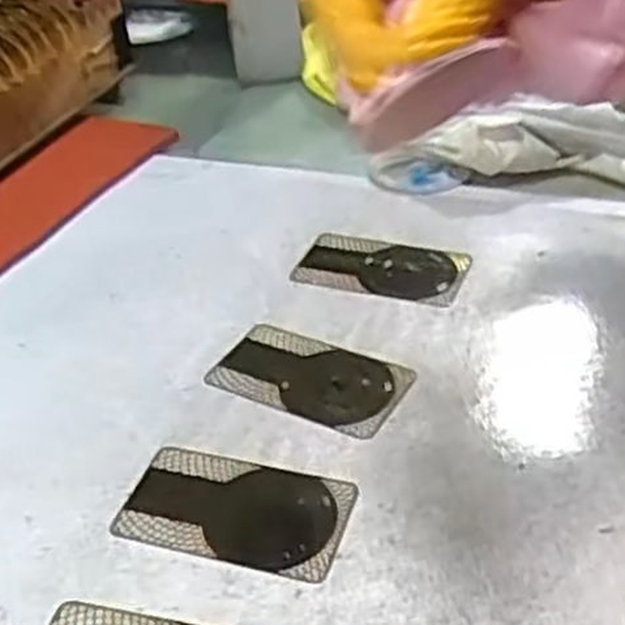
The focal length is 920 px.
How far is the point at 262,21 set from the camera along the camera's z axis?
69.6cm

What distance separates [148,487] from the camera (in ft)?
1.204

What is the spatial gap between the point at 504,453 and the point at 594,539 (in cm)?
4.9

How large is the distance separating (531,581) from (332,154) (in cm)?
34.8

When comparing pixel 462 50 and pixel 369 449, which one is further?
pixel 369 449

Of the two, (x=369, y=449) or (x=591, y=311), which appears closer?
(x=369, y=449)

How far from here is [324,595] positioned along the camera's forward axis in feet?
1.056

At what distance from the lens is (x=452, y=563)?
0.329 m

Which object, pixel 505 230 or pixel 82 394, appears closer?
pixel 82 394

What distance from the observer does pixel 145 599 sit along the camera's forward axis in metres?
0.325

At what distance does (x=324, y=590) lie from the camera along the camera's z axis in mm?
323

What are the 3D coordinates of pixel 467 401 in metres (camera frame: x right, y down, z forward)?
(0.066, 0.038, 0.397)

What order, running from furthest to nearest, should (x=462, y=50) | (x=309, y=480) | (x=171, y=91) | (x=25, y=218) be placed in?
(x=171, y=91) → (x=25, y=218) → (x=309, y=480) → (x=462, y=50)

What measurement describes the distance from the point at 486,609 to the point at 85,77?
1.631ft

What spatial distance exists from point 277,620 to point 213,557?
0.037m

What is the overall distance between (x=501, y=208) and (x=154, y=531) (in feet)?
0.928

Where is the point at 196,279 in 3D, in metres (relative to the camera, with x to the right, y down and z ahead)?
(-0.063, -0.018, 0.493)

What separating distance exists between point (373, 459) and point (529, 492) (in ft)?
0.200

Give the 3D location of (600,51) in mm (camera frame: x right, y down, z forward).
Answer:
(85, -77, 272)

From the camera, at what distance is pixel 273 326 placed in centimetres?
45.3

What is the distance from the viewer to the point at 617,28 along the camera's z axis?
277mm

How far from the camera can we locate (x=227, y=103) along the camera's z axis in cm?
71.8

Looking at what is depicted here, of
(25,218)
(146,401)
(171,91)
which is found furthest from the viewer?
(171,91)
